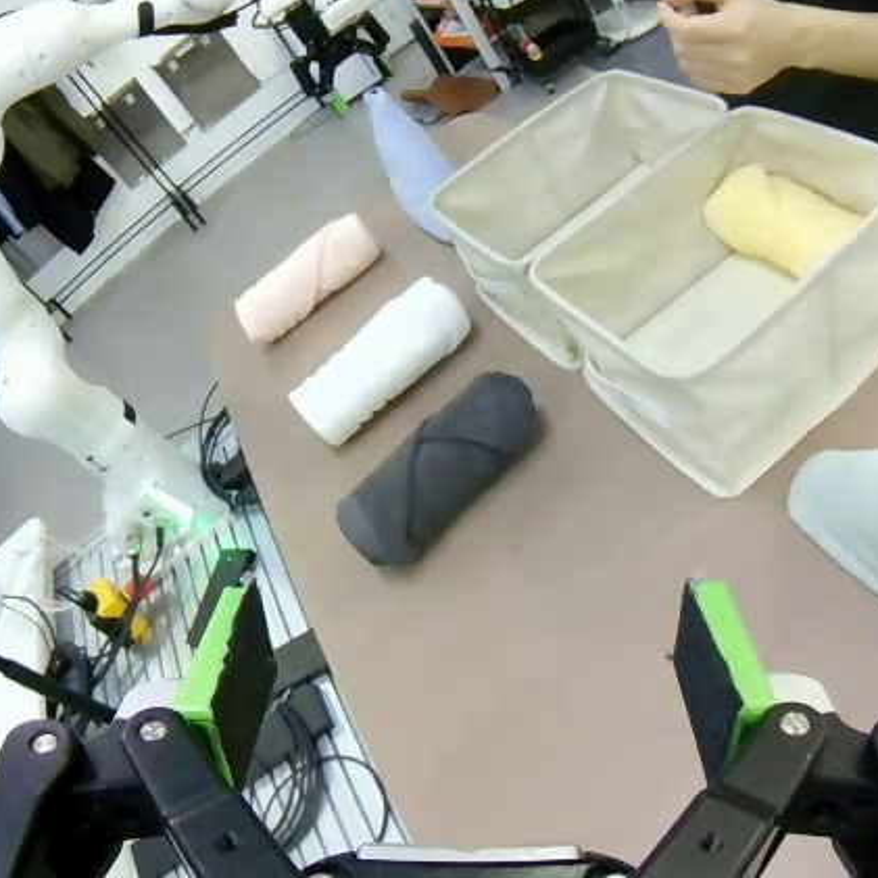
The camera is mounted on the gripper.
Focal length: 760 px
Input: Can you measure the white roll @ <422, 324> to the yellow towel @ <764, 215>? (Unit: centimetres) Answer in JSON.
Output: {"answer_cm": 36.6}
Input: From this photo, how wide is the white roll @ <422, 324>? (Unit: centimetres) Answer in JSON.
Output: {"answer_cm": 8.0}
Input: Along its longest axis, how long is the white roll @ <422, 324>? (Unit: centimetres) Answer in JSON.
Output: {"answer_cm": 20.7}
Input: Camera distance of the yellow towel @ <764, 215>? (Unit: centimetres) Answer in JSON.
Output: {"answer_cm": 64.9}
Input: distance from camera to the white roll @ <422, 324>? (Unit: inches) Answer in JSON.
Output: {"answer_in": 31.5}
